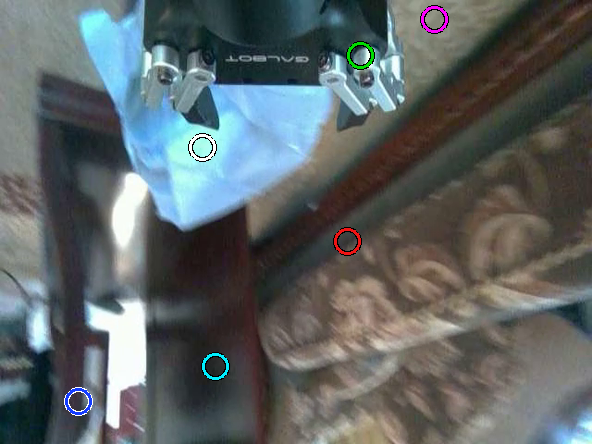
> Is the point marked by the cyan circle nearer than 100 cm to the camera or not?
yes
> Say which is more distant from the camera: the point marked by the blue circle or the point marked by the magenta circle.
The point marked by the magenta circle, by depth.
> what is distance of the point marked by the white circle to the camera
Roughly 34.5 cm.
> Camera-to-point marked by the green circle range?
Looks like 12.6 cm.
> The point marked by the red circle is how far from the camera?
Estimated at 93.4 cm.
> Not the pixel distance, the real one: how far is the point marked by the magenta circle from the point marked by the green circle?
64.1 cm
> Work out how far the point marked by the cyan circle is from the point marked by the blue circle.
approx 26.1 cm
